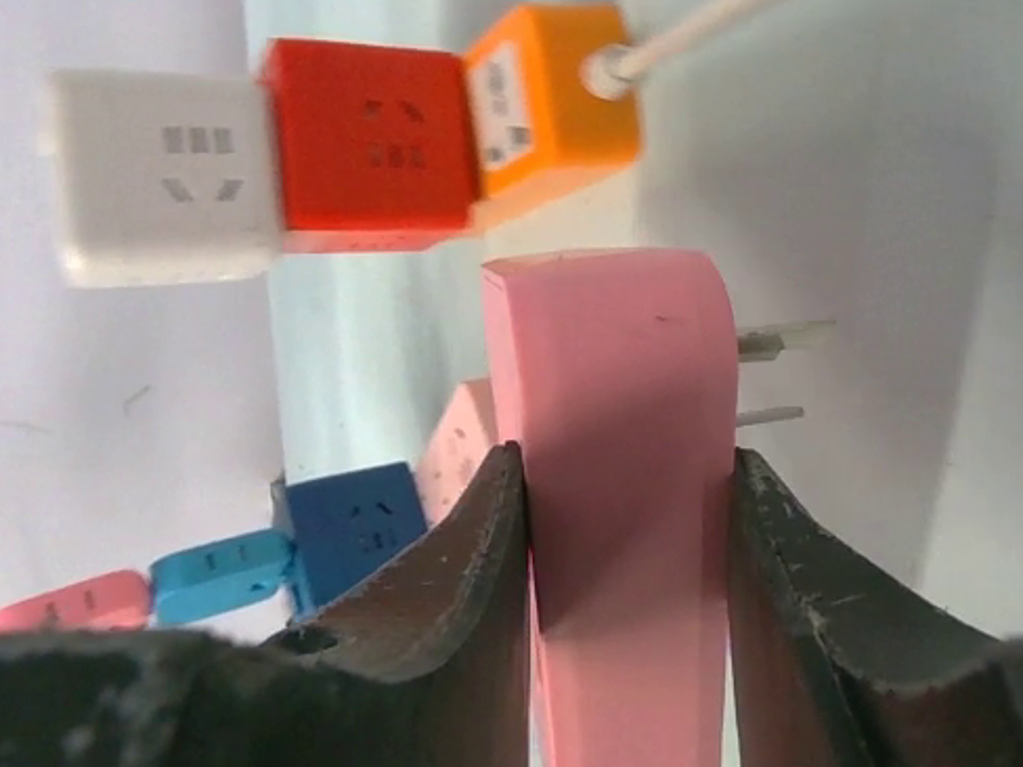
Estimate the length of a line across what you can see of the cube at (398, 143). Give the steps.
Real span ≈ 6.0 cm
Edge pixels: (277, 147), (472, 142)
Apparent span = √((472 - 277)² + (147 - 142)²) = 195 px
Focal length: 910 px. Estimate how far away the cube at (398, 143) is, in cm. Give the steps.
Depth = focal length · real span / apparent span = 910 · 6.0 / 195 = 28.0 cm
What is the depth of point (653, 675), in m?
0.142
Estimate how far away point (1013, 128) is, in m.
0.169
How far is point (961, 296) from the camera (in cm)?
18.5
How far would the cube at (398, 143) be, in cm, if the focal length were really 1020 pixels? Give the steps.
Depth = focal length · real span / apparent span = 1020 · 6.0 / 195 = 31.4 cm
